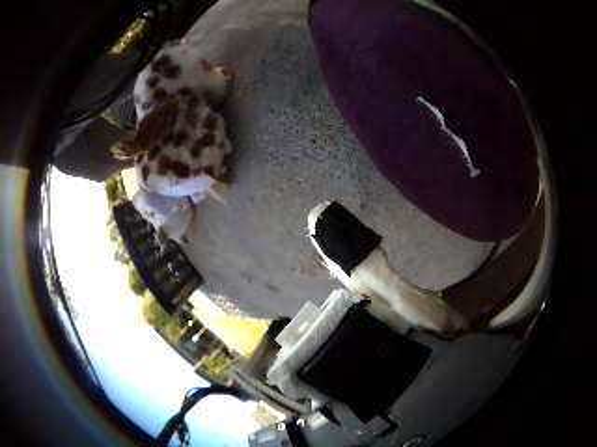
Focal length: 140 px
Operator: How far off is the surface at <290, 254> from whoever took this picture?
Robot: Approximately 157 millimetres.
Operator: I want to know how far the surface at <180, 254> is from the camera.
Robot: Its depth is about 316 millimetres.
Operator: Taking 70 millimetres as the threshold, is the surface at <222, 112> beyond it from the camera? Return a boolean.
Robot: true
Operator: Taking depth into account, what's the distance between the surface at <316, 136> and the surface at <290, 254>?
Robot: It's about 120 millimetres.
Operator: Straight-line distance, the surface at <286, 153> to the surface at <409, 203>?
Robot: My estimate is 102 millimetres.
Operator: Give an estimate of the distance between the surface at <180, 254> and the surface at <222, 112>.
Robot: It's about 386 millimetres.
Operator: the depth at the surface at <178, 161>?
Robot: 69 millimetres or so.
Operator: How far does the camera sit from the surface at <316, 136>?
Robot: 92 millimetres.
